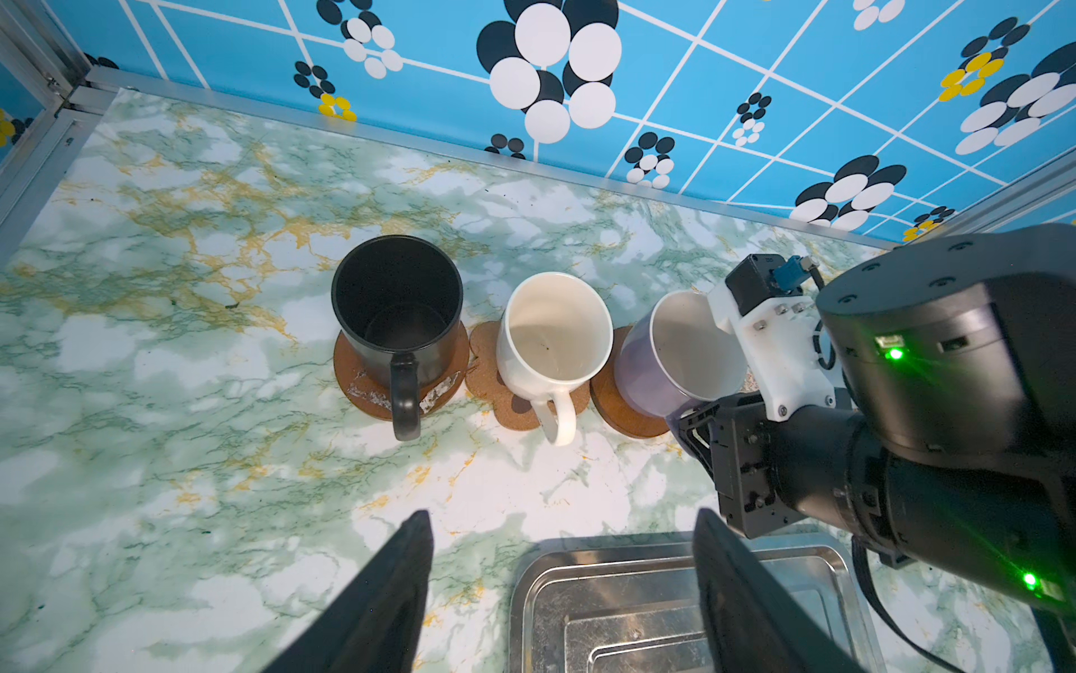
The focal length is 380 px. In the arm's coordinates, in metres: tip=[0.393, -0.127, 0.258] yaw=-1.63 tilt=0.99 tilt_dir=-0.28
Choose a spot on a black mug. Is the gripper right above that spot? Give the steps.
Black mug: at (398, 286)
Where the gripper would land: (459, 529)
Gap right in the picture ≈ -0.074 m
Gap up in the picture ≈ 0.166 m
Picture right, in the arm's axes = (cos(yaw), sin(yaw)) = (cos(-1.63), sin(-1.63)) = (-0.059, -0.998)
Picture up, in the arm's axes = (-sin(yaw), cos(yaw)) = (0.998, -0.059)
Move = gap right * picture right + gap up * picture up = -0.074 * (-0.059, -0.998) + 0.166 * (0.998, -0.059) = (0.170, 0.064) m
New position = tip + move = (0.393, -0.127) + (0.170, 0.064) = (0.563, -0.063) m
Distance to move = sqrt(0.170^2 + 0.064^2) = 0.182 m
Lined up (within 0.02 m)? 0.182 >= 0.02, so no
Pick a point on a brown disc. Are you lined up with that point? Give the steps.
Brown disc: at (367, 393)
Where the gripper would land: (459, 529)
Gap right in the picture ≈ -0.086 m
Gap up in the picture ≈ 0.093 m
Picture right, in the arm's axes = (cos(yaw), sin(yaw)) = (cos(-1.63), sin(-1.63)) = (-0.059, -0.998)
Picture up, in the arm's axes = (-sin(yaw), cos(yaw)) = (0.998, -0.059)
Move = gap right * picture right + gap up * picture up = -0.086 * (-0.059, -0.998) + 0.093 * (0.998, -0.059) = (0.098, 0.080) m
New position = tip + move = (0.393, -0.127) + (0.098, 0.080) = (0.491, -0.047) m
Distance to move = sqrt(0.098^2 + 0.080^2) = 0.127 m
Lined up (within 0.02 m)? 0.127 >= 0.02, so no
